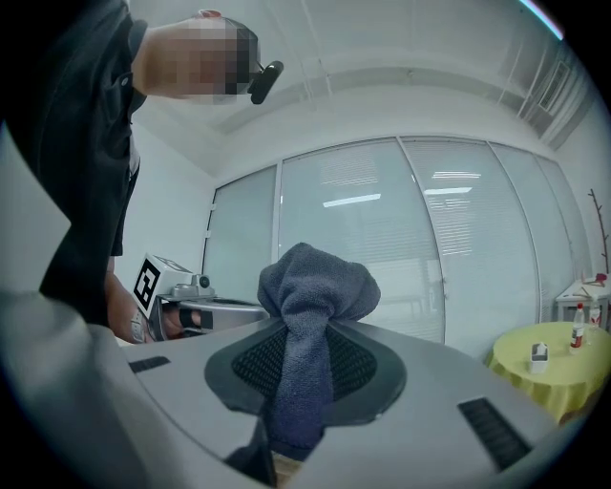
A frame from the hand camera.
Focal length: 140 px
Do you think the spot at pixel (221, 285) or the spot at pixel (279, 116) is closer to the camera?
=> Between the spot at pixel (221, 285) and the spot at pixel (279, 116), the one that comes first in depth is the spot at pixel (221, 285).
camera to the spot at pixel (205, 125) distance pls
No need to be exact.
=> The spot at pixel (205, 125) has a depth from the camera of 1.4 m.
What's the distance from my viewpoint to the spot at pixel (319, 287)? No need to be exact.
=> From the lens, the spot at pixel (319, 287) is about 0.1 m away.
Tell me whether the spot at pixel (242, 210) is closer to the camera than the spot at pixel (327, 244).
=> nope
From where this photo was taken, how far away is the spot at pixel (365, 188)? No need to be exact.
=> The camera is separated from the spot at pixel (365, 188) by 0.9 m.
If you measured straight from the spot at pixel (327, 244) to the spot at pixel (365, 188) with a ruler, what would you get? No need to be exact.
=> The straight-line distance between the spot at pixel (327, 244) and the spot at pixel (365, 188) is 0.5 m.
